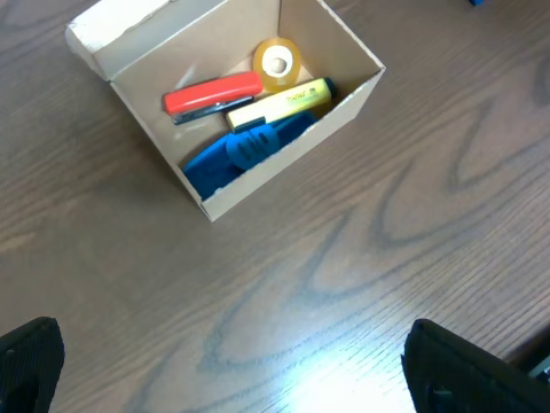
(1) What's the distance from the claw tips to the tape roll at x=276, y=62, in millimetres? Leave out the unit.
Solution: 365
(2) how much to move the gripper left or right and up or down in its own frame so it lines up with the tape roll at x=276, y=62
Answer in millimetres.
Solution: right by 51; up by 36
